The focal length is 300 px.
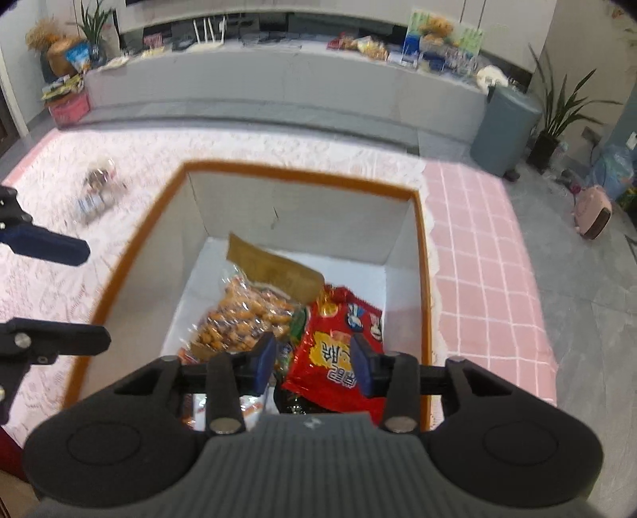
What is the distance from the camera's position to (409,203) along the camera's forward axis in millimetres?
246

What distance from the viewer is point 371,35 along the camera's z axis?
3.967ft

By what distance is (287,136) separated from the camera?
468 millimetres

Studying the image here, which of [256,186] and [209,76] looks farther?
[209,76]

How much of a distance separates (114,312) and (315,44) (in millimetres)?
1601

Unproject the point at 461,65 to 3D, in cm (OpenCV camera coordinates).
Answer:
(71.6, -99.4, 107.3)

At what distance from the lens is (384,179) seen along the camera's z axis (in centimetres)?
41.9

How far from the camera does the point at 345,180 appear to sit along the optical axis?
9.45 inches

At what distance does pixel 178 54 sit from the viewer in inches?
45.90

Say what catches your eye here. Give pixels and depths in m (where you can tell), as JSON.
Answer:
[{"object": "gold header", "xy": [277, 269], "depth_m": 0.232}, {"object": "orange-rimmed box", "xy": [131, 247], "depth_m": 0.190}, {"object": "red snack bag", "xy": [339, 359], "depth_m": 0.220}, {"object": "long grey counter", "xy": [279, 80], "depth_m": 1.262}, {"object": "small clear candy pack", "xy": [96, 187]}]

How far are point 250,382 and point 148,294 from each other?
0.17 meters

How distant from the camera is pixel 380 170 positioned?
1.408 feet

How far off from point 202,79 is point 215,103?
0.17 metres

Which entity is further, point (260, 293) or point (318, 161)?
point (318, 161)

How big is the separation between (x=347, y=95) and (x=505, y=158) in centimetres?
80.9

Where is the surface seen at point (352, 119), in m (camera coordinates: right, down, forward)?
(0.184, -0.737, 1.332)

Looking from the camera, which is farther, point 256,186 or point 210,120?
point 210,120

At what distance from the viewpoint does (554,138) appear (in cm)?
108.9
